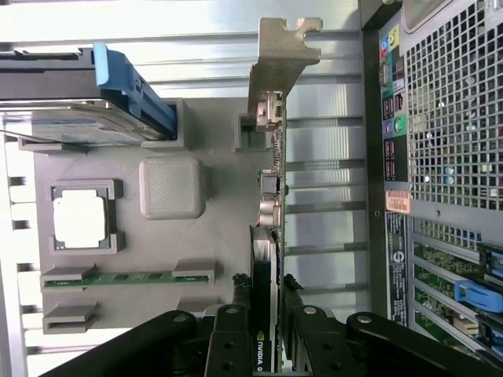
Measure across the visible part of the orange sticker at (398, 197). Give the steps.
Actual span ≈ 1.8 cm
Opposite edges: (398, 190), (398, 212)
Span in the image = 212 - 190 = 22 px
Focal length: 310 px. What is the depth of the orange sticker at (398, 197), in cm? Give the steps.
Depth = focal length * actual span / span in the image = 310 * 1.8 / 22 = 25.4 cm
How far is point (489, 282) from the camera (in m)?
0.16
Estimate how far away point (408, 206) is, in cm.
23.9
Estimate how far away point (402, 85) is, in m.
0.24
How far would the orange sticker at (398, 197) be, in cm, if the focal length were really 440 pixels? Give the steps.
Depth = focal length * actual span / span in the image = 440 * 1.8 / 22 = 36.0 cm
